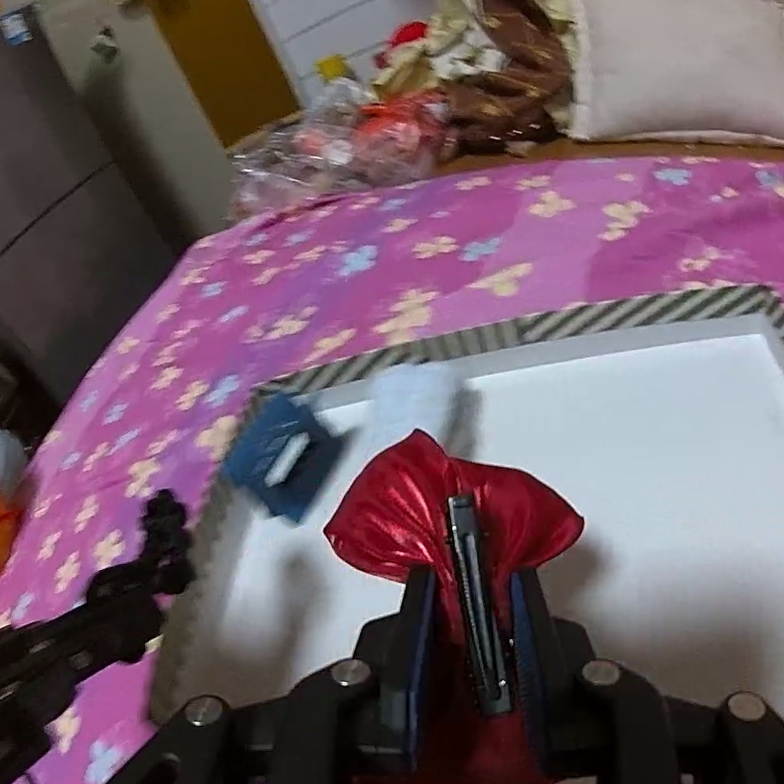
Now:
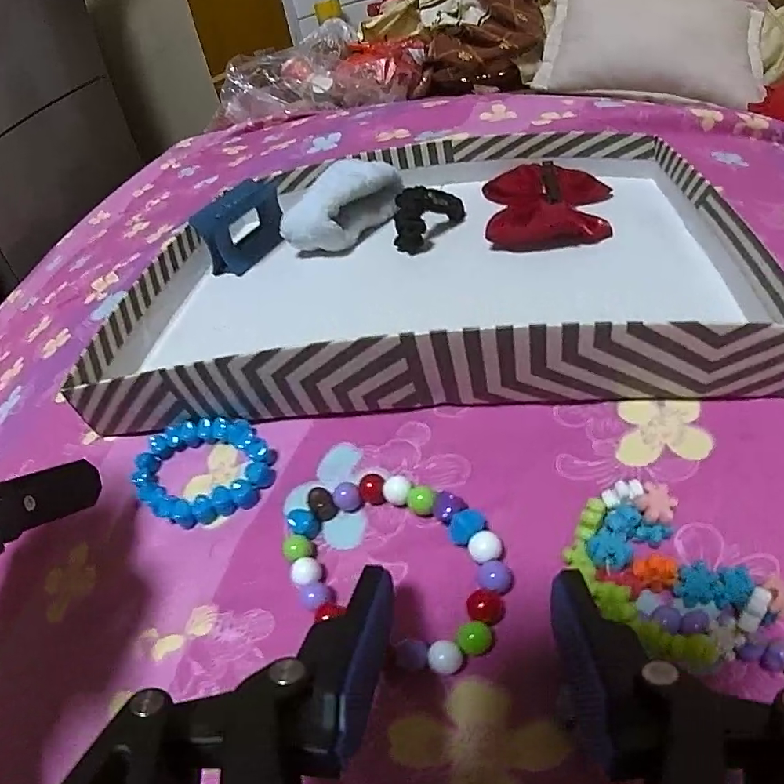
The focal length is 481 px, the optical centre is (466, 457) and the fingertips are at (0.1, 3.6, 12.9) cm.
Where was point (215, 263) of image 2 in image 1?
[264, 507]
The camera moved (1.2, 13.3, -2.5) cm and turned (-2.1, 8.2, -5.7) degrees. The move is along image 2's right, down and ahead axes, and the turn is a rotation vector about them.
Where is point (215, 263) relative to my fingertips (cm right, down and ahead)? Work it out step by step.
Match in image 1: (264, 507)
Lens distortion: too large to triangulate
Depth by eye ≈ 26.6 cm
Right of the camera ≈ -16.5 cm
Down from the camera ≈ -12.7 cm
Offset = (right, down, depth) − fingertips = (-16.5, -12.7, 26.6) − (0.1, 3.6, 12.9) = (-16.6, -16.3, 13.7) cm
Would the fingertips close on that exact spot? no
